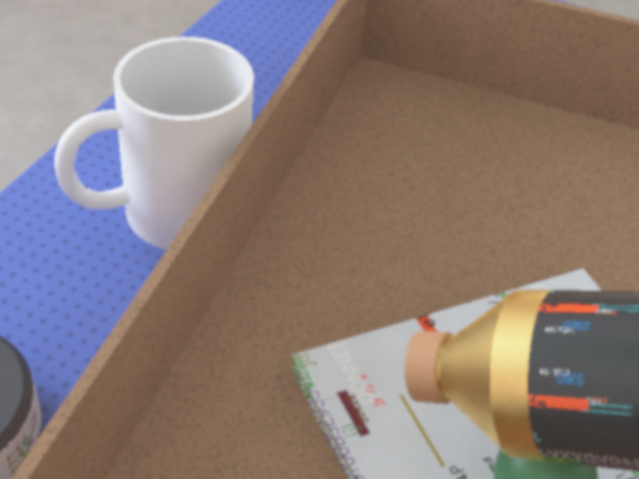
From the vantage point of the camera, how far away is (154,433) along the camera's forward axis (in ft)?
1.448

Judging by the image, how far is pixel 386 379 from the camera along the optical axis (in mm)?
463

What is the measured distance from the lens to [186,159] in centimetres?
48.2

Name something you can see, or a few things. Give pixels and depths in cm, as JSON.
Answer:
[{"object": "mug", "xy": [166, 144], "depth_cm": 47.5}, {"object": "bottle", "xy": [629, 381], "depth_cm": 33.1}]

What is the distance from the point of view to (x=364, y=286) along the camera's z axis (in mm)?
518

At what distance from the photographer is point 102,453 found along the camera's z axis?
0.408 meters

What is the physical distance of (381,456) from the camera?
43.2 cm
